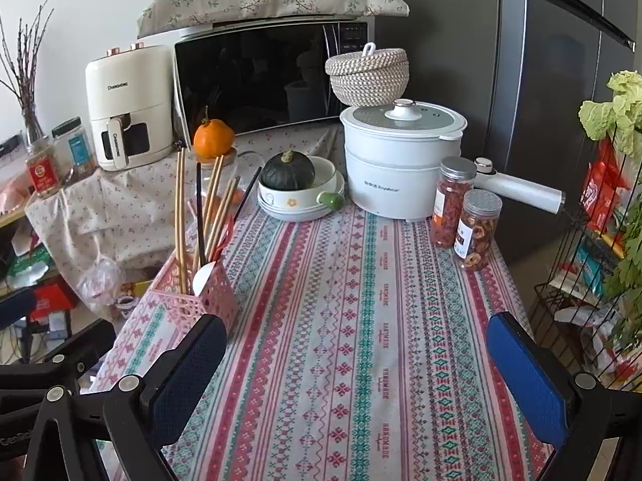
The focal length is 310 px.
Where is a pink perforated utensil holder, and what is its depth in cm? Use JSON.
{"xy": [216, 300], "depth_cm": 34.4}
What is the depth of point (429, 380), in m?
0.324
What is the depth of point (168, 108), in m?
0.631
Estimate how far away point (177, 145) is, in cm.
68.5
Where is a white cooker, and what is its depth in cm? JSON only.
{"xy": [396, 147], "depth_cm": 48.3}
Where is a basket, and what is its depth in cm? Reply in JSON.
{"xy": [370, 76], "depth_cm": 53.0}
